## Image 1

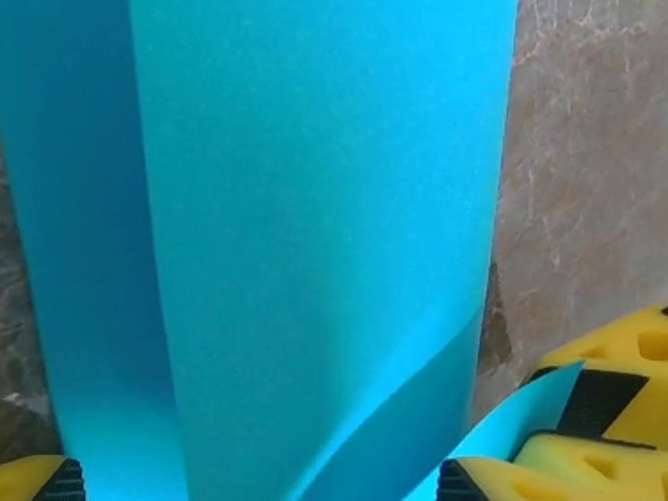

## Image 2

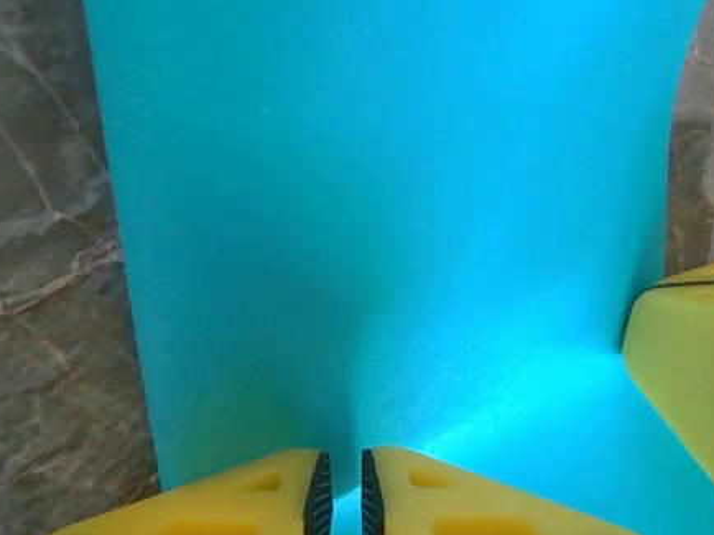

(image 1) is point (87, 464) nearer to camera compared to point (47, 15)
No

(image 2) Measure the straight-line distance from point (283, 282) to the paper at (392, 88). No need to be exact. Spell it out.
Three centimetres

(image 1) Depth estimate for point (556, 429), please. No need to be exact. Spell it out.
Sixteen centimetres

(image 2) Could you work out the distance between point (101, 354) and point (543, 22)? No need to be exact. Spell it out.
Seven centimetres

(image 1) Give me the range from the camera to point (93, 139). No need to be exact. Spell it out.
Eight centimetres

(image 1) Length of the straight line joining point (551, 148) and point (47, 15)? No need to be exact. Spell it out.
Twelve centimetres

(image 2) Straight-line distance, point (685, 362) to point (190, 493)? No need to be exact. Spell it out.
Eight centimetres

